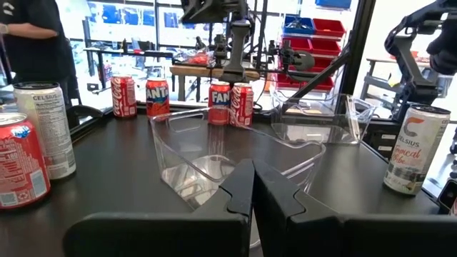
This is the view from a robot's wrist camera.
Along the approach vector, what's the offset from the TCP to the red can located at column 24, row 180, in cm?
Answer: Roughly 17.1 centimeters.
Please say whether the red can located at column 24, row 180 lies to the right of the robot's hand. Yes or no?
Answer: no
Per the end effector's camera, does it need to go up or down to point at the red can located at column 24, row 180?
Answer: The gripper should go down.
